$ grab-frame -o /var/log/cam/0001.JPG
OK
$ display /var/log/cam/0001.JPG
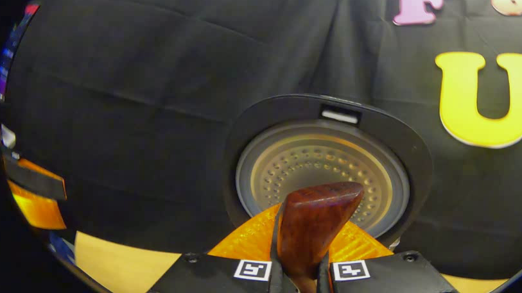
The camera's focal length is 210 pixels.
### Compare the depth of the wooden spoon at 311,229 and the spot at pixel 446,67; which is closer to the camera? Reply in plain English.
The wooden spoon at 311,229.

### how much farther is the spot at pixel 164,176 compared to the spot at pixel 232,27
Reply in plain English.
Around 11.8 centimeters deeper.

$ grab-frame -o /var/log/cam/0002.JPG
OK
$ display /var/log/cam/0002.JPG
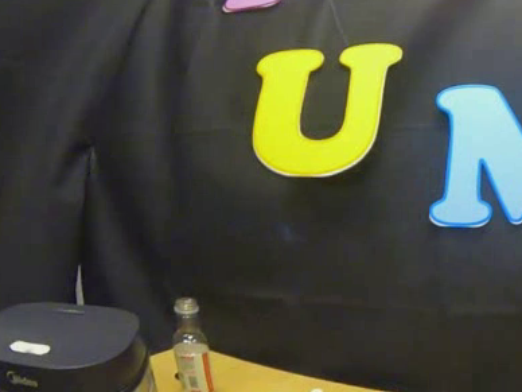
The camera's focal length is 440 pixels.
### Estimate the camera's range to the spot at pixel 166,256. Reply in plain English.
It's roughly 103.0 centimeters from the lens.

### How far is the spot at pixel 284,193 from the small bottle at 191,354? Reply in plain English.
I'd say 39.6 centimeters.

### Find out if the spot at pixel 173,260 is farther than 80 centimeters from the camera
Yes.

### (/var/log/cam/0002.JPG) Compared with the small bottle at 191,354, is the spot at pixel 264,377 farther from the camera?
Yes.

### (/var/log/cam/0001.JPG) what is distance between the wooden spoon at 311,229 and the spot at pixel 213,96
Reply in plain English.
About 79.1 centimeters, straight-line.

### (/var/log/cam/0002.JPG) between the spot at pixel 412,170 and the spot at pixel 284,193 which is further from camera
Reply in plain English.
The spot at pixel 284,193 is the farther one.

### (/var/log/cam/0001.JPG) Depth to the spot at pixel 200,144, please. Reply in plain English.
Estimated at 82.1 centimeters.

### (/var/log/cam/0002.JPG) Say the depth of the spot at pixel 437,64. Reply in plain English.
Looks like 75.9 centimeters.

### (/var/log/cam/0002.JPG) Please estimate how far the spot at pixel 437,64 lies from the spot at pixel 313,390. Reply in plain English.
73.4 centimeters

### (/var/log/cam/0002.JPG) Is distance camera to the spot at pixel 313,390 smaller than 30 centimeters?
No.

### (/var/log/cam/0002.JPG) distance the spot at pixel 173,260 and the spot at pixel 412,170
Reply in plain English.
Approximately 59.7 centimeters.

